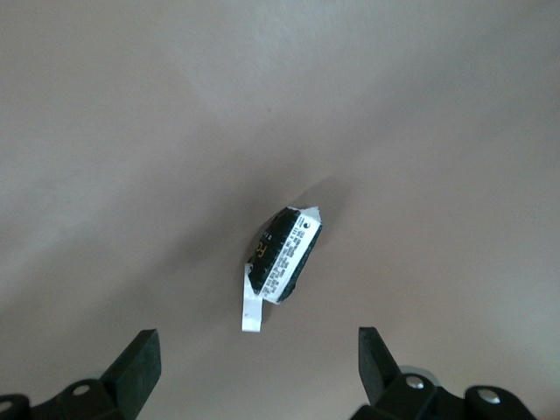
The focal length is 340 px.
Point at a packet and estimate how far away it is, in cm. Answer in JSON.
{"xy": [283, 254], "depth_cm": 27.4}
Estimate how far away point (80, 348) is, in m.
0.343
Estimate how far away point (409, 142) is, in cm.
29.3
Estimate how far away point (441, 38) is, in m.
0.268
